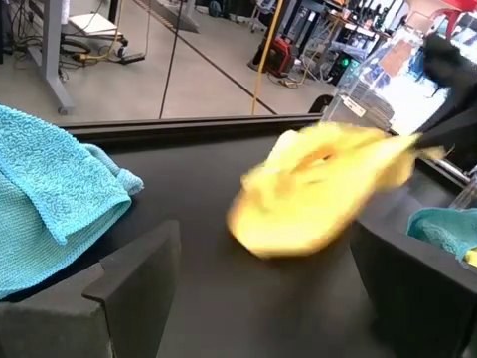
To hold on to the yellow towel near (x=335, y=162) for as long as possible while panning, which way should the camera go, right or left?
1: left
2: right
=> 2
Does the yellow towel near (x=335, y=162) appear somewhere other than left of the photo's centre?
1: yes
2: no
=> 1
